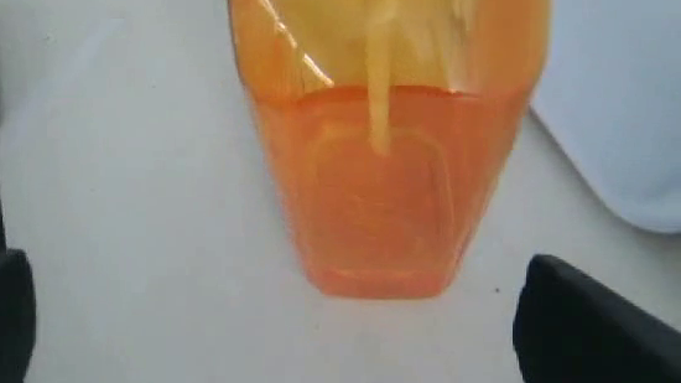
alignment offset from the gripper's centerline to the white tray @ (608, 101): right 18.0 cm, then down 2.9 cm
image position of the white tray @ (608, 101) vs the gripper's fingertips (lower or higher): higher
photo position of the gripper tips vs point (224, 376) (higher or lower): higher
